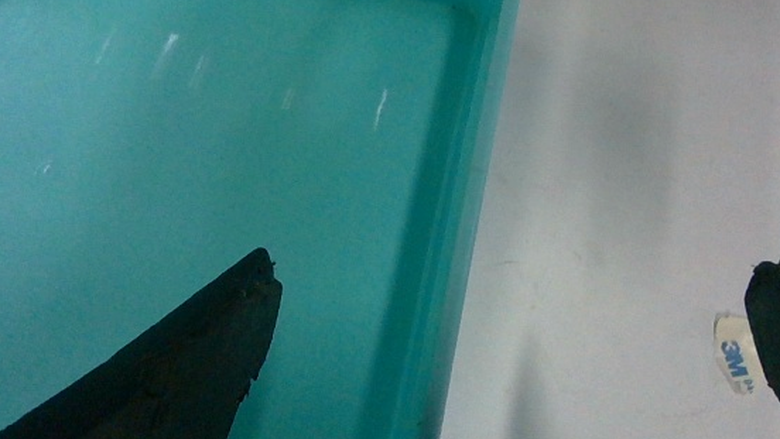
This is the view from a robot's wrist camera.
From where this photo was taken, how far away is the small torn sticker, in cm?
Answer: 21.0 centimetres
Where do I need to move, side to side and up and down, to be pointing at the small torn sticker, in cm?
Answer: 9.1 centimetres to the right, 10.0 centimetres down
